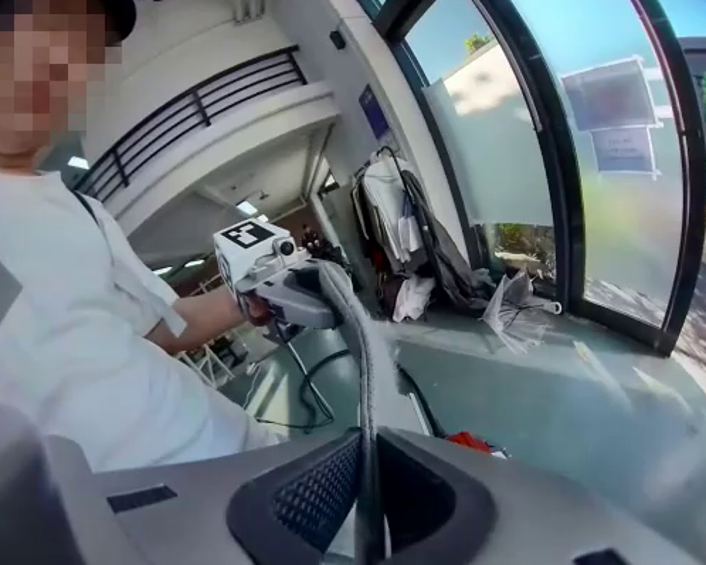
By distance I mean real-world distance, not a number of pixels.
* **spatial distance pixel (452, 294) to pixel (314, 162):** 3.1 m
* **pixel (452, 294) z distance from camera:** 1.6 m
* **depth of pixel (467, 243):** 1.8 m
